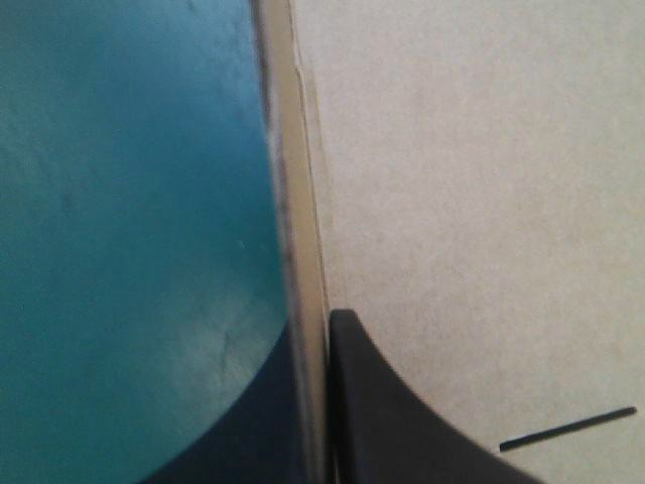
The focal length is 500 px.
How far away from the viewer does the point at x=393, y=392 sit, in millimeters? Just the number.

81

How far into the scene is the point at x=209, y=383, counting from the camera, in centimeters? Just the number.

22.0

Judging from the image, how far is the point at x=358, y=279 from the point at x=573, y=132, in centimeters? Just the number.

10.7

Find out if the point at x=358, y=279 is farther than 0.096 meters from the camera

Yes

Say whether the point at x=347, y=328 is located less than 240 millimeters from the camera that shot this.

Yes

